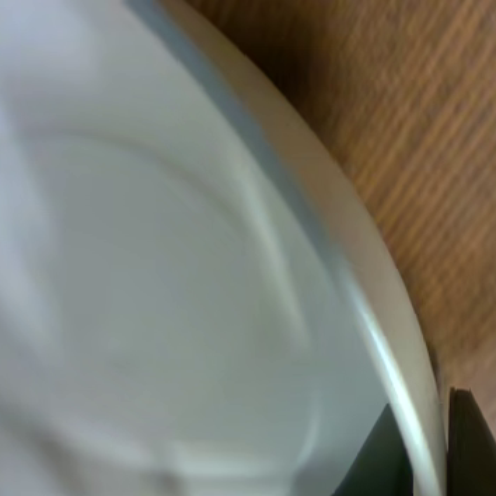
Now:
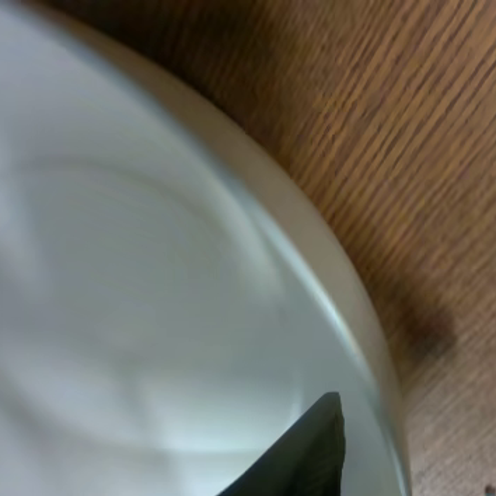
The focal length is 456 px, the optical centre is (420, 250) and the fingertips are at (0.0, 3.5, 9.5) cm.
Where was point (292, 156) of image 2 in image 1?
[349, 148]
